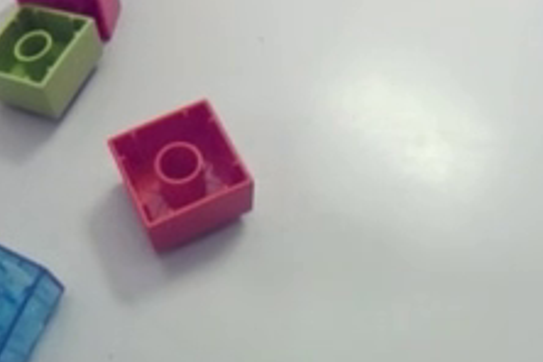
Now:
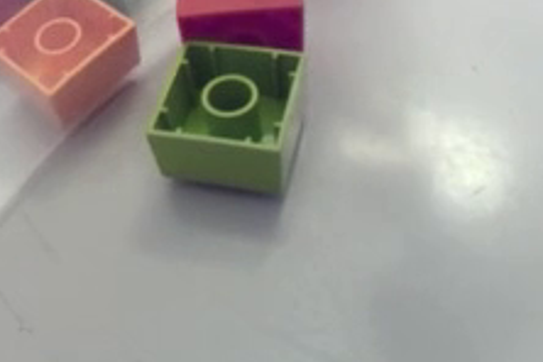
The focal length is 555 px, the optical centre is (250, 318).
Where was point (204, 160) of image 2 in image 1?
[5, 89]
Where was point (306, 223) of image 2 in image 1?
[72, 142]
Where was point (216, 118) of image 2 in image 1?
[19, 61]
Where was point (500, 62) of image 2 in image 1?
[290, 35]
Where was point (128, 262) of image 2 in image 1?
out of view
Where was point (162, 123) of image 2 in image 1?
out of view
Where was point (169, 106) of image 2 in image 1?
out of view
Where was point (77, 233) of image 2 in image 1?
out of view
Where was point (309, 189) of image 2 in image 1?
[83, 118]
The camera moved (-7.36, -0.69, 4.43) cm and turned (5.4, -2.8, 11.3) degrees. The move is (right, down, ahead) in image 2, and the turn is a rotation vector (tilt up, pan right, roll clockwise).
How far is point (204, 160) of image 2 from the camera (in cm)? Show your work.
Match in image 1: (5, 89)
Lens distortion: too large to triangulate
Depth ≈ 12.5 cm
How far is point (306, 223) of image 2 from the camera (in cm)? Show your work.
Match in image 1: (72, 142)
Lens distortion: too large to triangulate
Depth ≈ 13.5 cm
